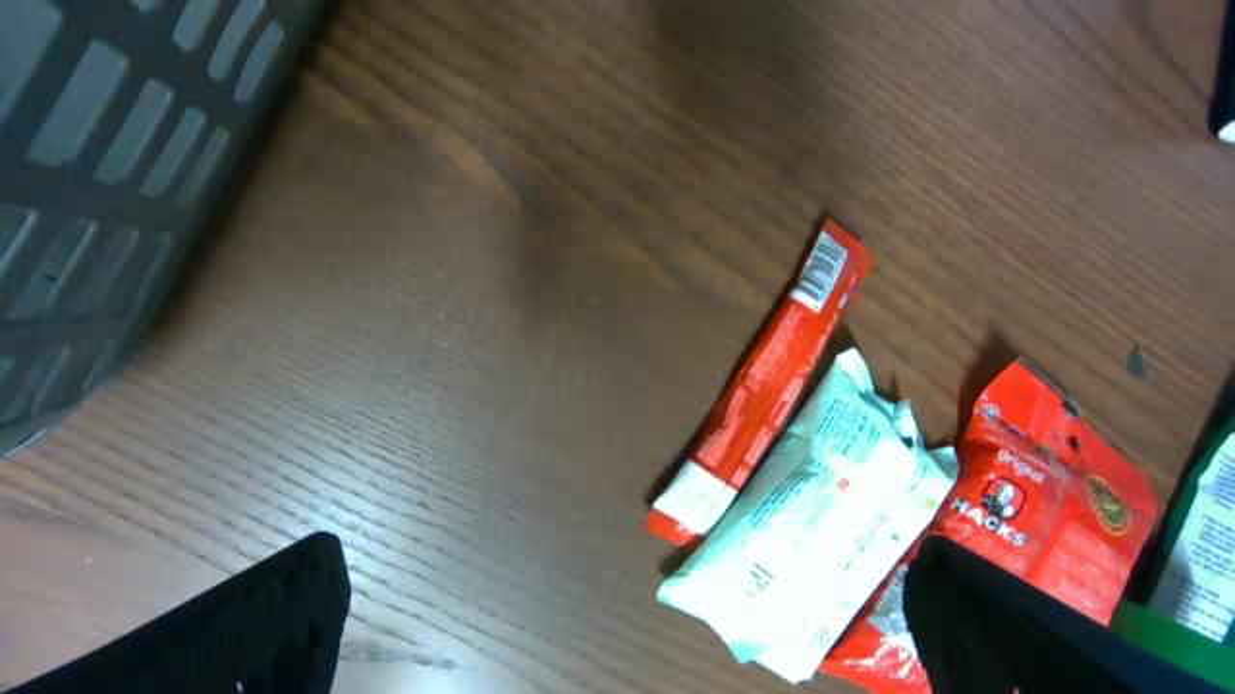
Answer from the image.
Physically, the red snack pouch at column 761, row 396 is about 15.5 centimetres in length.
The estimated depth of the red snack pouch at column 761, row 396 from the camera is 26.8 centimetres.
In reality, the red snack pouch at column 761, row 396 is 2.8 centimetres wide.
